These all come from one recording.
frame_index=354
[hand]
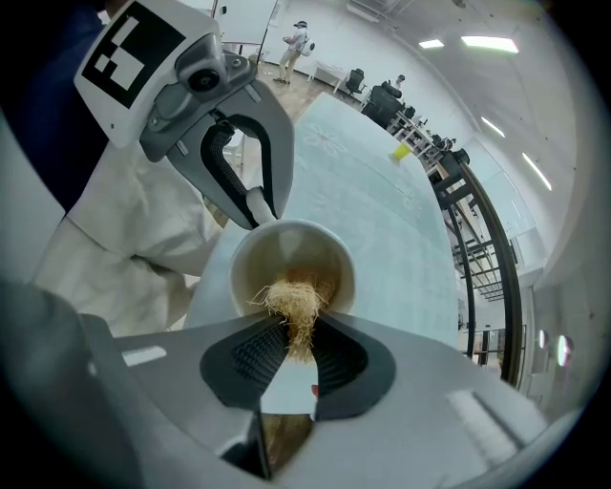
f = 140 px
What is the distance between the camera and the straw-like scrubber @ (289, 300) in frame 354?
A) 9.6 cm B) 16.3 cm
A
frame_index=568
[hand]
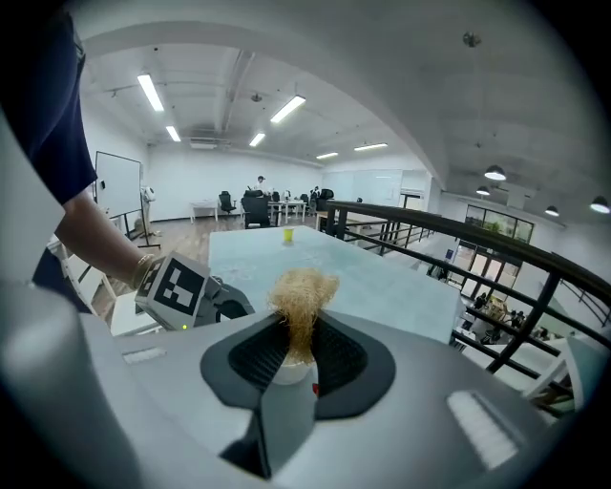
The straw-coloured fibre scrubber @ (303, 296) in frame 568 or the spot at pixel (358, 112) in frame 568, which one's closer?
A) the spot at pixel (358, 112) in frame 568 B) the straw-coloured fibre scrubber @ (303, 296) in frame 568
B
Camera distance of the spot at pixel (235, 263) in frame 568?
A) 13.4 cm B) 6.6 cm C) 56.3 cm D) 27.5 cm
C
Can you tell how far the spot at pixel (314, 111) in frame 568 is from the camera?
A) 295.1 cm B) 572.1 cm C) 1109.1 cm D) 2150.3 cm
A
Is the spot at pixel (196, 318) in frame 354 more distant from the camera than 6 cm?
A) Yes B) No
A
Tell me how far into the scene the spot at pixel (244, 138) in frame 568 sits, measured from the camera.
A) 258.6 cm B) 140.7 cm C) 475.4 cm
C
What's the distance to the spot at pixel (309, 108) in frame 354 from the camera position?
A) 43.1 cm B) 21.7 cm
A
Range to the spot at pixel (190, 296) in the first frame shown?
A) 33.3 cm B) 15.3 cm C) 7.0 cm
A
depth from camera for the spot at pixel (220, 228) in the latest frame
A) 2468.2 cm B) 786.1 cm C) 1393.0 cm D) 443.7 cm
D
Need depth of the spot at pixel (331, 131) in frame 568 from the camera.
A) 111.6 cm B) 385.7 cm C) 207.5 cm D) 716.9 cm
B
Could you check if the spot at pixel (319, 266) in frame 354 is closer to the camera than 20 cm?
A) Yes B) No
A
